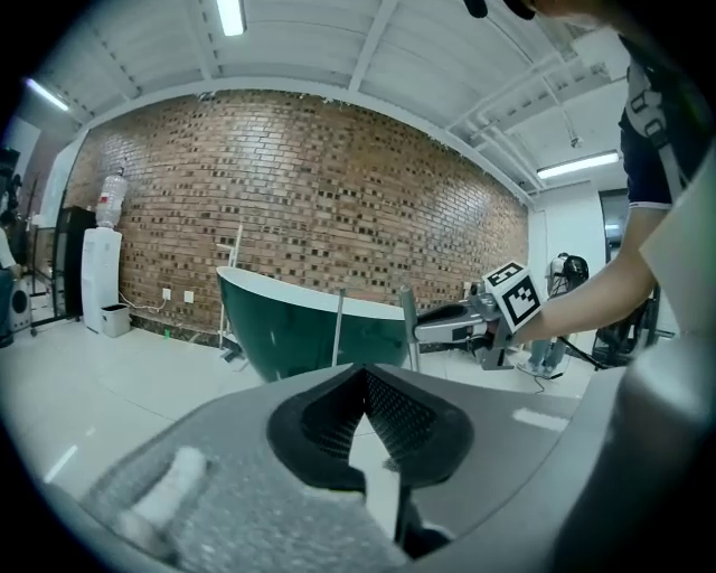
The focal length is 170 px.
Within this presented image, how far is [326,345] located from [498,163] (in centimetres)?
339.0

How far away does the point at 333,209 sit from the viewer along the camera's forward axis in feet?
4.227

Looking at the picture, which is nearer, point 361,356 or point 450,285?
point 361,356

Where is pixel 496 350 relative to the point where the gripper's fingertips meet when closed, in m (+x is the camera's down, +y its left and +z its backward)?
(0.057, -0.211, -0.106)

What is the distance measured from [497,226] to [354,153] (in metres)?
2.085

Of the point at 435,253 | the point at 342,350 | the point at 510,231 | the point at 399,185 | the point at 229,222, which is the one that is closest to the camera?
the point at 342,350

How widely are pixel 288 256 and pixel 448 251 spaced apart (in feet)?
5.090

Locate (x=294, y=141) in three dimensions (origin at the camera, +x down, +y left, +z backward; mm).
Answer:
(-1191, 549, -1127)

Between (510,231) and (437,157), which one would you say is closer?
(437,157)

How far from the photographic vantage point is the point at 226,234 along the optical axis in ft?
3.496

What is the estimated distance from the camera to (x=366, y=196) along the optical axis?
1.351 metres

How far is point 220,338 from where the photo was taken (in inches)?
38.77

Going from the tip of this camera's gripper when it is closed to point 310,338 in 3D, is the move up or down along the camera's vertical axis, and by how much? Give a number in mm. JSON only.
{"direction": "down", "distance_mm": 185}

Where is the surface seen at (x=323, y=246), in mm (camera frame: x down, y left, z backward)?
(-280, 283, -1294)

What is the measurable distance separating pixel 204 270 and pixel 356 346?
128.3cm

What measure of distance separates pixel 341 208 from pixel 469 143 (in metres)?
2.114

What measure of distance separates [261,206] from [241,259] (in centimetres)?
43.1

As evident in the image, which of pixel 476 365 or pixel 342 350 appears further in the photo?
pixel 476 365

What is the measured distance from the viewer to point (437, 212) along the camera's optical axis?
1.578 m

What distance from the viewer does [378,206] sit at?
54.78 inches

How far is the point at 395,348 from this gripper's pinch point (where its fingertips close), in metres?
0.911

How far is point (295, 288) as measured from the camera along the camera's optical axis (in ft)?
4.042

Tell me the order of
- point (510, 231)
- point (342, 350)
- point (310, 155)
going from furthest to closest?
1. point (510, 231)
2. point (310, 155)
3. point (342, 350)

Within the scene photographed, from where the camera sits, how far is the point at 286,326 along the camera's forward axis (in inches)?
24.68

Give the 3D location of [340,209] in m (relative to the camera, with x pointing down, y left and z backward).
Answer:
(-0.590, 0.155, -1.302)

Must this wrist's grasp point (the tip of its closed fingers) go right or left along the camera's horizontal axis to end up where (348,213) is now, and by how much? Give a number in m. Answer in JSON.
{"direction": "left", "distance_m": 0.101}

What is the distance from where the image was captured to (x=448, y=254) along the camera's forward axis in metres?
1.659
